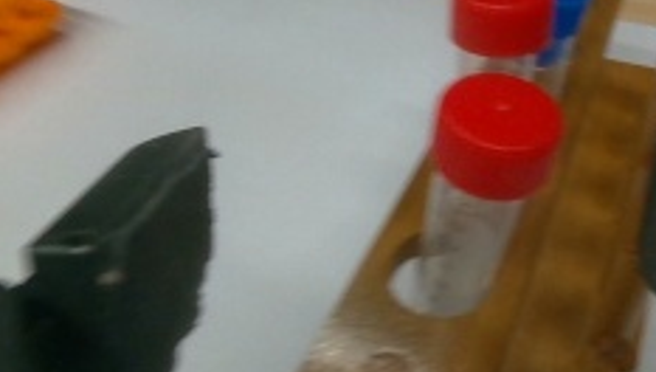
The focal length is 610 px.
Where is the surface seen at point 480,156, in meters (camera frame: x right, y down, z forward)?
(0.023, -0.005, 0.092)

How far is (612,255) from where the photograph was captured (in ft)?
0.693

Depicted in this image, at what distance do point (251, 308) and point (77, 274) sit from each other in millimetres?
173

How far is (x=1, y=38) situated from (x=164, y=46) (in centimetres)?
9.2

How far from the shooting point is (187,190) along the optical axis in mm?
82

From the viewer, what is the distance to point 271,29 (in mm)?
369

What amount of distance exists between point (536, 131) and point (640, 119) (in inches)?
7.61

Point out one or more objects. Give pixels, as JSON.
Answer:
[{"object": "wooden test-tube rack", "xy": [516, 333]}]

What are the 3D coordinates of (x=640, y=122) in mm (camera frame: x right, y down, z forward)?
(135, -27, 254)

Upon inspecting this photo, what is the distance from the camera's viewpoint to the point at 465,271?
115 millimetres

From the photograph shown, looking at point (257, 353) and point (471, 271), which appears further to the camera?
point (257, 353)

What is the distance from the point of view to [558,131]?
0.092 m

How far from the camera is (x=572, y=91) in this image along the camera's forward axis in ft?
0.554

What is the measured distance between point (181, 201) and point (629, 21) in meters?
0.330

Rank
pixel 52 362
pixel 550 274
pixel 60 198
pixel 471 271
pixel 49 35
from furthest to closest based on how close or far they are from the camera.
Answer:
pixel 49 35 → pixel 60 198 → pixel 550 274 → pixel 471 271 → pixel 52 362

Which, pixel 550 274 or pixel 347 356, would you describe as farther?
pixel 550 274

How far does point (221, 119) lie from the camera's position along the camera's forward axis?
0.315 meters

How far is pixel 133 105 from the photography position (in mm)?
333
